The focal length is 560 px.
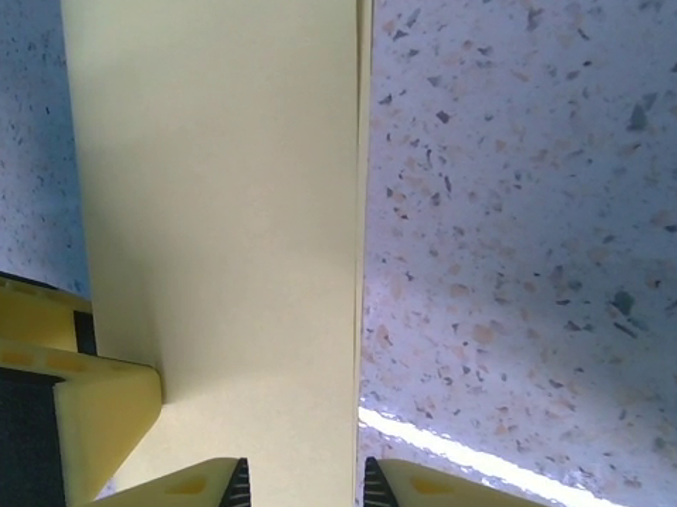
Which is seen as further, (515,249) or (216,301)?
(216,301)

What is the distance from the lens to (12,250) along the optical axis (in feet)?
0.80

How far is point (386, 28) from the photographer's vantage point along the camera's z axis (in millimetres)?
120

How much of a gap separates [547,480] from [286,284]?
2.83 inches

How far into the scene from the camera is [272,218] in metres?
0.13

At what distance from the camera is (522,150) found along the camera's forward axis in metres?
0.11

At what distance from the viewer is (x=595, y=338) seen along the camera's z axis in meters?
0.10

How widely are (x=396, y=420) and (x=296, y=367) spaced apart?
29mm

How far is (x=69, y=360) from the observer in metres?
0.14

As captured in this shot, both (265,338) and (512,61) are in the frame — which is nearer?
(512,61)

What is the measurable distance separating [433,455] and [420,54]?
0.289 ft

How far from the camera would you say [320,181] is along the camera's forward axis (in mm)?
126

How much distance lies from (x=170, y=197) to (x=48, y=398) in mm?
56

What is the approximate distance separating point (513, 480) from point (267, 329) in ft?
0.22

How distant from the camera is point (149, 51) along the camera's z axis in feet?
0.42

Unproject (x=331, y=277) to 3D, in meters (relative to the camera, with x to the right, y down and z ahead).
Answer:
(-0.002, 0.006, 0.133)

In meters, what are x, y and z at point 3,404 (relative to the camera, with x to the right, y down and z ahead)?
(-0.072, 0.032, 0.112)

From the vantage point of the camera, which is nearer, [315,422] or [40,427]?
[40,427]

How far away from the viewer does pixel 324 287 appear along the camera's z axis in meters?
0.14

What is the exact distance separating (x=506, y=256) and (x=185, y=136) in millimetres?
79

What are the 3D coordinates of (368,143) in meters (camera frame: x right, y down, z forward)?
(0.006, -0.025, 0.126)
